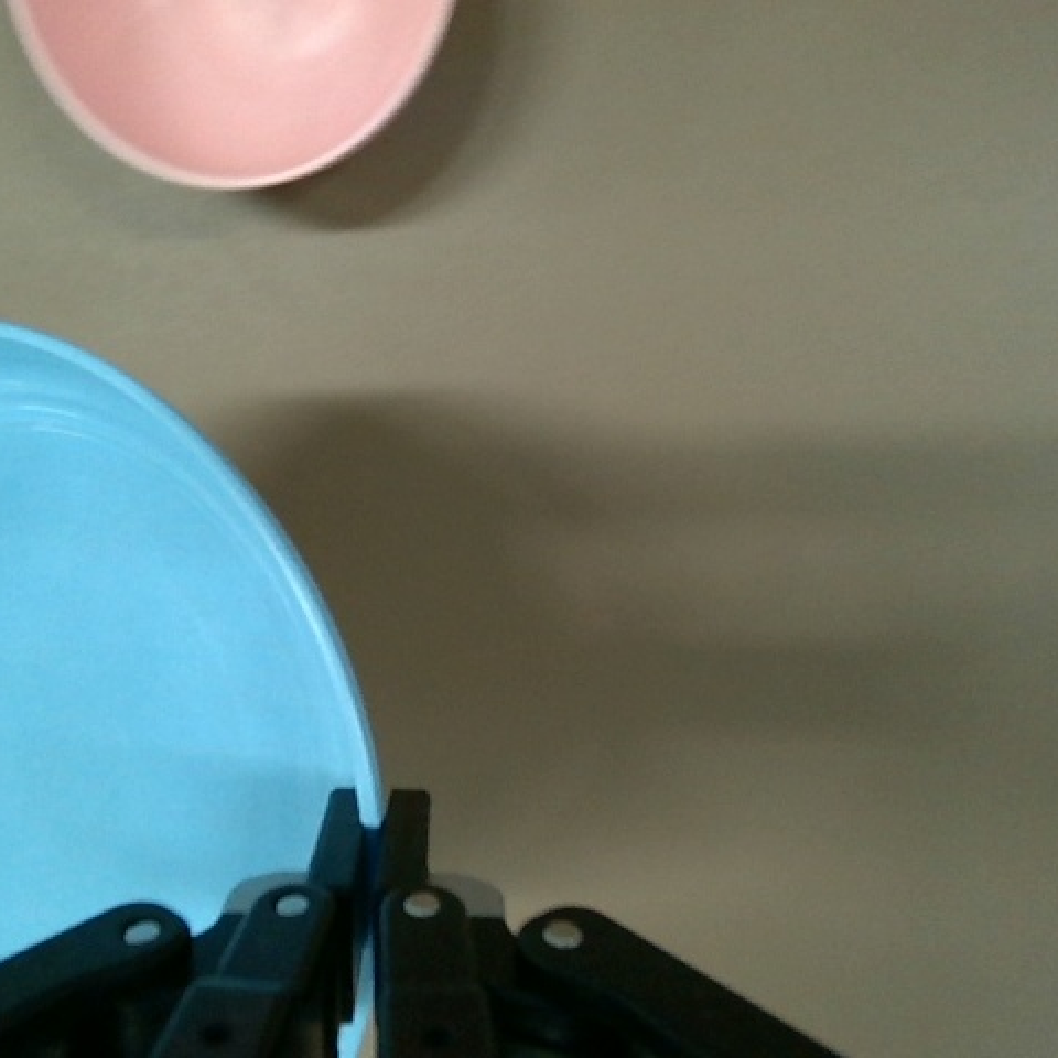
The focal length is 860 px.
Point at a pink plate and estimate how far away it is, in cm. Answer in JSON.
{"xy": [210, 93], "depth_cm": 28.6}
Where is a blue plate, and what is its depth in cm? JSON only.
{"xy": [45, 693], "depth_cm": 18.9}
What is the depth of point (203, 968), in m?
0.111
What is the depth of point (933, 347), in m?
0.289
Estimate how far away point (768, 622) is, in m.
0.320
